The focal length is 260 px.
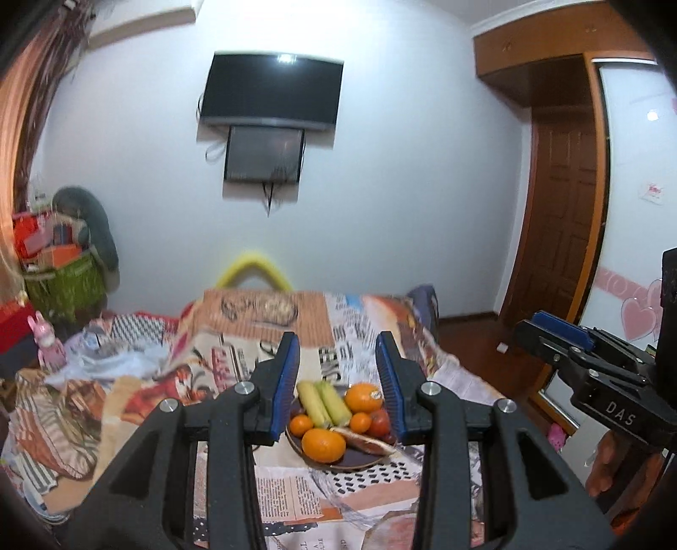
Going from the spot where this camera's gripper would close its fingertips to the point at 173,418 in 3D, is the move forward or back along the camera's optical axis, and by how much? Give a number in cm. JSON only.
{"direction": "back", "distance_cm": 7.2}

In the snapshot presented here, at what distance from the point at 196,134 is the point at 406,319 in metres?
1.350

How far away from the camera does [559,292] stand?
1461mm

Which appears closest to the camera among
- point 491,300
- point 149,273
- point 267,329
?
point 267,329

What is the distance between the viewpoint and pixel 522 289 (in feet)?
6.028

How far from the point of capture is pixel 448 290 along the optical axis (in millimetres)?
1904

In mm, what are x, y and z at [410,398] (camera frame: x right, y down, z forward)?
(23, 41, 76)

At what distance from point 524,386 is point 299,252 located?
5.516 feet

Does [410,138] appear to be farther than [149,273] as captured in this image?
Yes

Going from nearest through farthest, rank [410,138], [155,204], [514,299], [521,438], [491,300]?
[521,438]
[155,204]
[410,138]
[514,299]
[491,300]

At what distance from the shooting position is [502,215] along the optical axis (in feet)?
6.034

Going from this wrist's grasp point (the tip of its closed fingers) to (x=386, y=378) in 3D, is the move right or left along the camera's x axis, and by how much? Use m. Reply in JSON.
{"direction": "right", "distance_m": 0.019}

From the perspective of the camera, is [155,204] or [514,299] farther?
[514,299]

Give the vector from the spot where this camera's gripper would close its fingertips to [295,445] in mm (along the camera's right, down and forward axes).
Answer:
(-66, 226, 197)

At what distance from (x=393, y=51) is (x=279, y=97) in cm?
83.7

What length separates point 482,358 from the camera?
5.170ft

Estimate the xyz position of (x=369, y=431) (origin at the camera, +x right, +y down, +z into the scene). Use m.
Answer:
(0.048, 0.257, 0.364)

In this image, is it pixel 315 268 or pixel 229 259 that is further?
pixel 315 268

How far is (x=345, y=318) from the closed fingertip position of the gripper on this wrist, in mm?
603

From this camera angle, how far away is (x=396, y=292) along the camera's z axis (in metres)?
1.761

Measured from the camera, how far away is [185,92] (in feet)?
3.224

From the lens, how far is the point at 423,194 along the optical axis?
1.572m

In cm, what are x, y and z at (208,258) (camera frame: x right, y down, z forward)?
(-73.5, -8.2, 133.3)

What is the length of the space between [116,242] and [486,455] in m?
1.737

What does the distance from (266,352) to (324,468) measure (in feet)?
1.032

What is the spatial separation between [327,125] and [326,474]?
4.648ft

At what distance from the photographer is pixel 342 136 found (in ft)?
4.341
